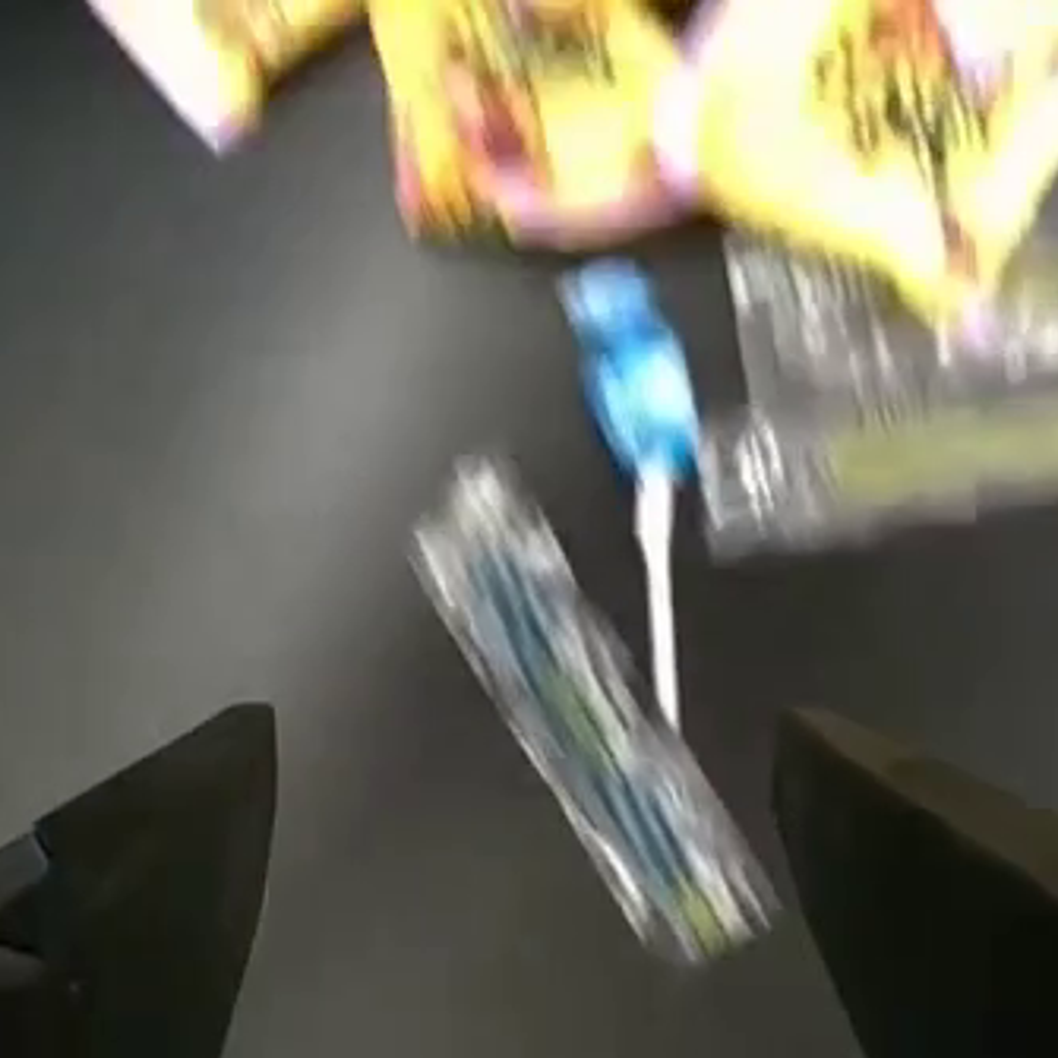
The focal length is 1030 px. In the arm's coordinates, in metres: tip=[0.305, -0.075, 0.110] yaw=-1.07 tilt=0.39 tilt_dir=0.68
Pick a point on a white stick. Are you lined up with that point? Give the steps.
White stick: pixel (655, 484)
Going straight down, the gripper lands at: (517, 688)
Error right in the image ≈ 0.029 m
Error up in the image ≈ 0.042 m
Image right, in the arm's axes = (cos(yaw), sin(yaw)) = (cos(-1.07), sin(-1.07)) = (0.480, -0.877)
Image up, in the arm's axes = (-sin(yaw), cos(yaw)) = (0.877, 0.480)
Move = error right · image right + error up · image up = 0.029 · (0.480, -0.877) + 0.042 · (0.877, 0.480) = (0.051, -0.005) m
Target = tip + move = (0.305, -0.075) + (0.051, -0.005) = (0.356, -0.080) m
Length of the move = √(0.051² + (-0.005)²) = 0.051 m
Lined up (within 0.02 m)? 0.051 ≥ 0.02, so no
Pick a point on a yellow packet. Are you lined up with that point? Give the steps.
Yellow packet: pixel (522, 77)
Going straight down, the gripper lands at: (517, 688)
Error right in the image ≈ 0.002 m
Error up in the image ≈ 0.116 m
Image right, in the arm's axes = (cos(yaw), sin(yaw)) = (cos(-1.07), sin(-1.07)) = (0.480, -0.877)
Image up, in the arm's axes = (-sin(yaw), cos(yaw)) = (0.877, 0.480)
Move = error right · image right + error up · image up = 0.002 · (0.480, -0.877) + 0.116 · (0.877, 0.480) = (0.103, 0.054) m
Target = tip + move = (0.305, -0.075) + (0.103, 0.054) = (0.408, -0.021) m
Length of the move = √(0.103² + 0.054²) = 0.116 m
Lined up (within 0.02 m)? 0.116 ≥ 0.02, so no
